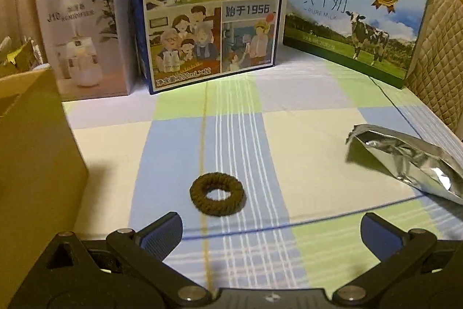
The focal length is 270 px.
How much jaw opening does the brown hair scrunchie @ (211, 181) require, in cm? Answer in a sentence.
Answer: To fit around the brown hair scrunchie @ (211, 181), the fingers should spread 5 cm.
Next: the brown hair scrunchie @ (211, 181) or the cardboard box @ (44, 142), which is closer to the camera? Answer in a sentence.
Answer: Of the brown hair scrunchie @ (211, 181) and the cardboard box @ (44, 142), the lower depth value goes to the cardboard box.
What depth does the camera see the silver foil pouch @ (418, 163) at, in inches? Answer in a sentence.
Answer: From the viewpoint of this photo, the silver foil pouch @ (418, 163) is 10 in away.
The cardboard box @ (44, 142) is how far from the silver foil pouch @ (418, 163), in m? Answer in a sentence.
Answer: The distance from the silver foil pouch @ (418, 163) to the cardboard box @ (44, 142) is 0.35 m.
